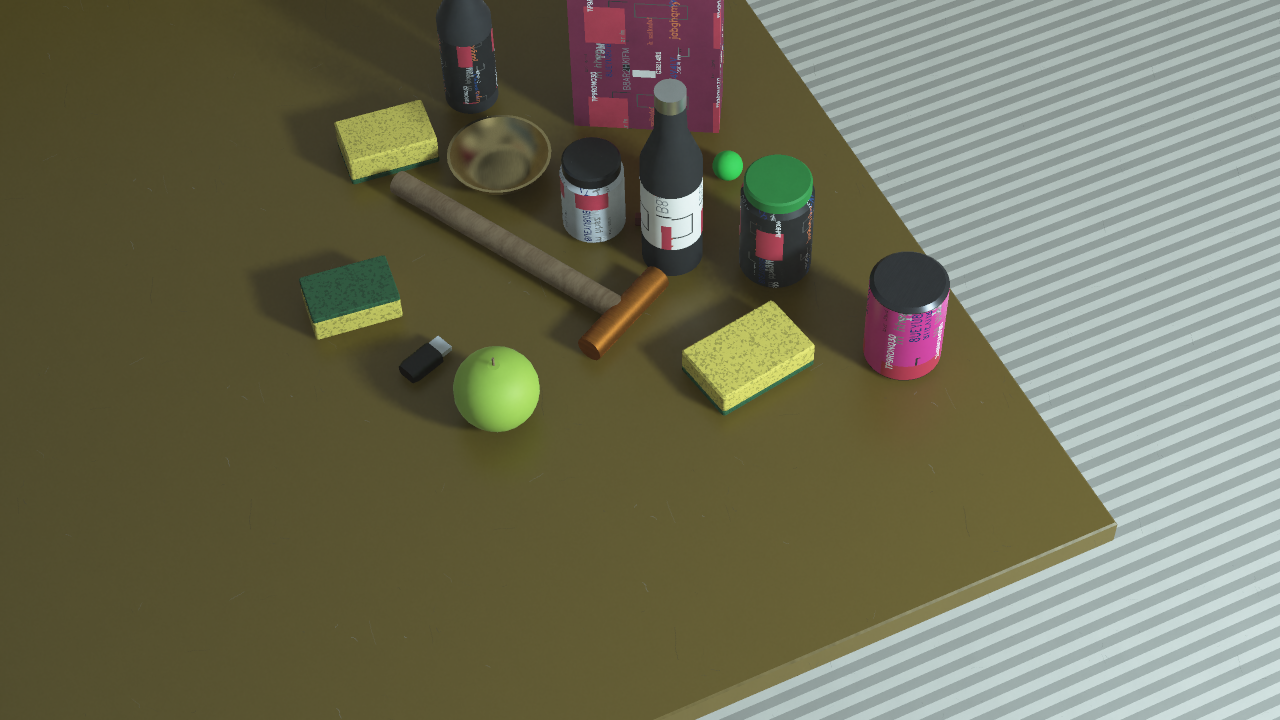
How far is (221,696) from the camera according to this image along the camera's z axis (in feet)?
6.680

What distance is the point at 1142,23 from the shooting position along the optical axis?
358.6cm

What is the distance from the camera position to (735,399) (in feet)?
7.201

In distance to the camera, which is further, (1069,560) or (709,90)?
(1069,560)

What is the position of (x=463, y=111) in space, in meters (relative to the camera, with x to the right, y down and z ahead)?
(-0.183, -0.258, 2.443)

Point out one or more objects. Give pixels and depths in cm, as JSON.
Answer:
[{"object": "bowl", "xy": [499, 154], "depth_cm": 240.4}, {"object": "sponge", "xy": [747, 357], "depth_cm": 220.9}]

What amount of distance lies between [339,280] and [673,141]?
0.358 meters

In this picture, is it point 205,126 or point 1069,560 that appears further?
point 1069,560

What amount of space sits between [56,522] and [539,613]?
45.6 cm

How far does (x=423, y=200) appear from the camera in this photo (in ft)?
7.693

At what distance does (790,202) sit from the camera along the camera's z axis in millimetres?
2197

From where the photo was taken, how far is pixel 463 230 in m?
2.328

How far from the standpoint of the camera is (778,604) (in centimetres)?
208.1

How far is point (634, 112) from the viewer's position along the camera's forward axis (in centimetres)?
240.6

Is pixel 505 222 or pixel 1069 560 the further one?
pixel 1069 560

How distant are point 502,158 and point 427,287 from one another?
17.8 cm

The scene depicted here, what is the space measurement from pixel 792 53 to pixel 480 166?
1.261m

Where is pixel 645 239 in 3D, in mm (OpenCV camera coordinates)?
(5, -117, 2287)
